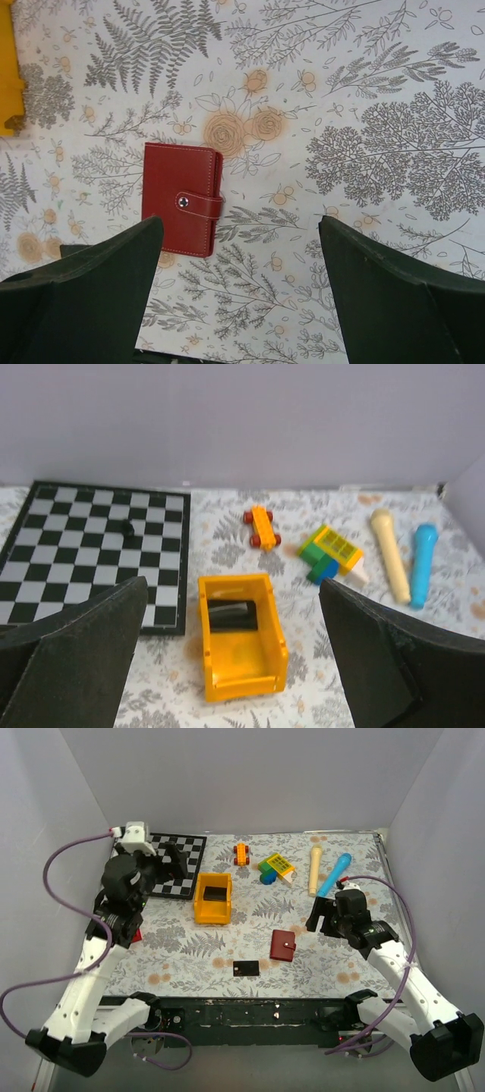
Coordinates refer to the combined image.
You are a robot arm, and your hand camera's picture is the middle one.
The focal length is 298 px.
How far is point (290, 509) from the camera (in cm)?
71.0
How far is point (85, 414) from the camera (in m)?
0.514
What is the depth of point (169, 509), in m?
0.618
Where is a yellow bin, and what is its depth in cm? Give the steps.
Pixel: (241, 668)
Edge pixels: (239, 575), (248, 696)
Apparent size = √((248 - 239)² + (696 - 575)²) = 121 px
Actual size ≈ 18.2 cm
Distance from the camera = focal length · actual size / apparent size = 298 · 18.2 / 121 = 44.8 cm
